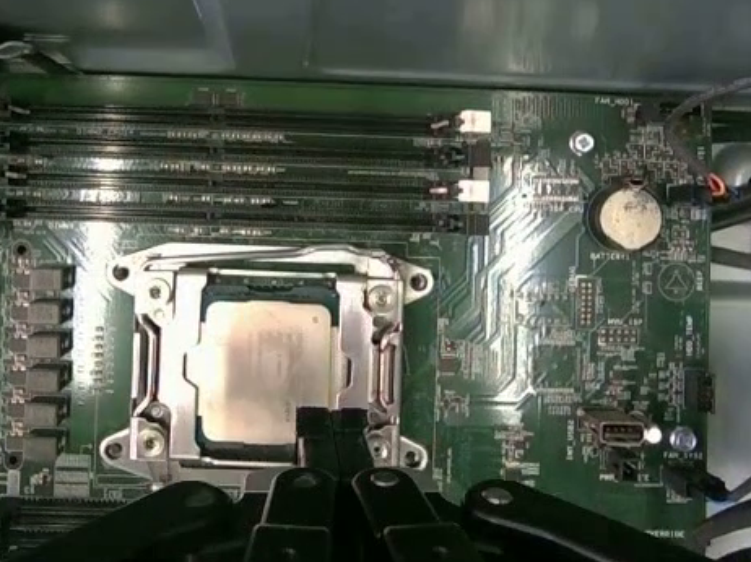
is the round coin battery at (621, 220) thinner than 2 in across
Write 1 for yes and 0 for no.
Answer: 1
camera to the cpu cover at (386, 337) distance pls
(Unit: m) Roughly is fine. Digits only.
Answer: 0.20
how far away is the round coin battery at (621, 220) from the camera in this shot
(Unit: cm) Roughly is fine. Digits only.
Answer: 20
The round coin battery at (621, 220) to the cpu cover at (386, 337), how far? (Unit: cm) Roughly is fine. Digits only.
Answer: 8
